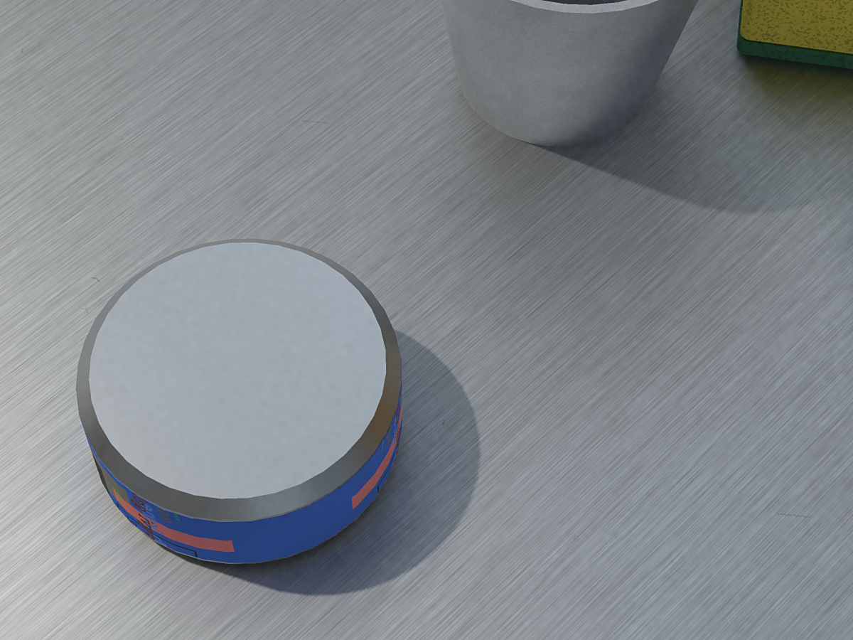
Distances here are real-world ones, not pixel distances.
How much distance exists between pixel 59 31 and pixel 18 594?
194 mm

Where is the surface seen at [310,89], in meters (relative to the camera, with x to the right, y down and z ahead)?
(-0.036, -0.073, 0.529)

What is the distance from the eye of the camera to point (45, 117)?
1.712 ft

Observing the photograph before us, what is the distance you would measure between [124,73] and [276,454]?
167mm

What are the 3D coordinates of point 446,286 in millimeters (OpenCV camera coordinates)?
(6, -10, 491)

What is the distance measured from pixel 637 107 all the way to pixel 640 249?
48mm

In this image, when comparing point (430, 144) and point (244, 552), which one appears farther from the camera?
point (430, 144)

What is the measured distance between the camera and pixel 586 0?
1.787 ft

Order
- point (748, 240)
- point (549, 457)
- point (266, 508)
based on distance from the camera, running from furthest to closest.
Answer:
1. point (748, 240)
2. point (549, 457)
3. point (266, 508)

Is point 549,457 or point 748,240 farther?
point 748,240

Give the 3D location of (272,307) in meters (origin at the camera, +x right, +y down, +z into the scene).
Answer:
(-0.041, -0.003, 0.445)

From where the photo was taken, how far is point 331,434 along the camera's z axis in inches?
16.74

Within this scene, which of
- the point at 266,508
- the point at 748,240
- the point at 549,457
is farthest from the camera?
the point at 748,240

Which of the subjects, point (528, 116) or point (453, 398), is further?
point (528, 116)

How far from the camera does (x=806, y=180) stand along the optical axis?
513 millimetres

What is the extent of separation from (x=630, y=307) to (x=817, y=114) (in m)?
0.096

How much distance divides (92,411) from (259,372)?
0.143ft

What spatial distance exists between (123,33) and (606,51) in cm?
16.6

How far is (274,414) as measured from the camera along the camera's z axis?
42.8 centimetres

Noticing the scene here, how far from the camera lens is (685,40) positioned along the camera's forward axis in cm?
54.2

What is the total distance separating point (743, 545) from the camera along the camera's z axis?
0.449 metres

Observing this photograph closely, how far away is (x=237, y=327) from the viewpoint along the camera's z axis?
0.441 meters

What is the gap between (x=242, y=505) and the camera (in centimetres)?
41.6
